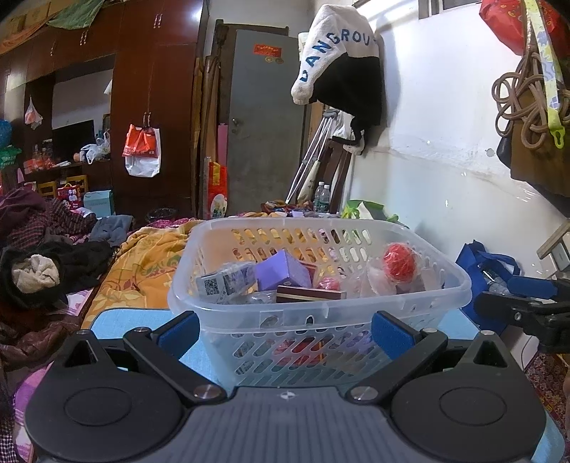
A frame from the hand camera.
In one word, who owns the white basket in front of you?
Unknown

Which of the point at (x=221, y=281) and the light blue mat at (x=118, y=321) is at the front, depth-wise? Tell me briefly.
That's the point at (x=221, y=281).

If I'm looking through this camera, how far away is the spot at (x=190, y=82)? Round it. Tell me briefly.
1.83 metres.

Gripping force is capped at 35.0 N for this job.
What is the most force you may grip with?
35.0 N

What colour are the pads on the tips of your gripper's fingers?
Bright blue

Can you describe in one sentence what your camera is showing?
A white plastic basket holding assorted small items, including boxes, sits in front of my black gripper in a cluttered room with piles of cloth and bags hanging up.

